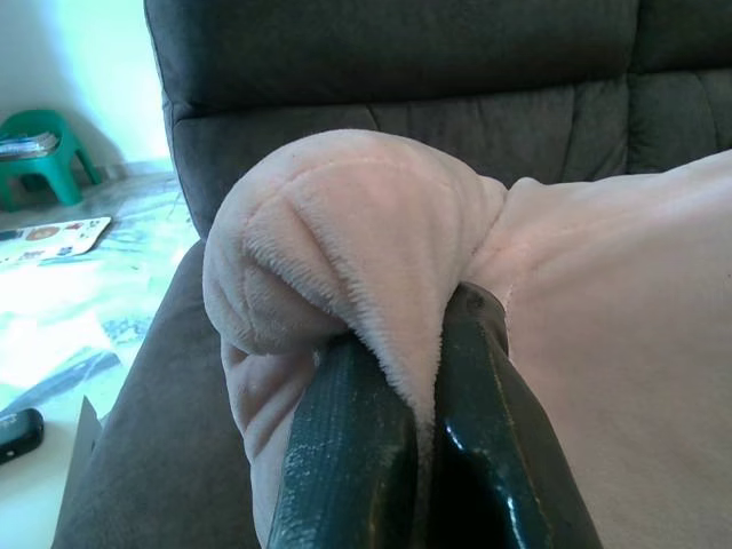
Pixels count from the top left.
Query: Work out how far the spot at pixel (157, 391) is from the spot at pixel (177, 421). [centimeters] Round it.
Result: 5 cm
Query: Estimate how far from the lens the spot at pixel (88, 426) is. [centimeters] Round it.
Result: 71 cm
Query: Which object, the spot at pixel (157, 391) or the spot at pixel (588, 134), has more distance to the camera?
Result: The spot at pixel (588, 134)
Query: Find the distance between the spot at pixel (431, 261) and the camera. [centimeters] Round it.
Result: 7 cm
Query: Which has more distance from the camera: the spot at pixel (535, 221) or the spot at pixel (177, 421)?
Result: The spot at pixel (177, 421)
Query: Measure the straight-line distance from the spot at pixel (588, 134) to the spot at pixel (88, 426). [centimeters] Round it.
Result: 88 cm
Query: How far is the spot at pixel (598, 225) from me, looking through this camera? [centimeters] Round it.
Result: 12 cm
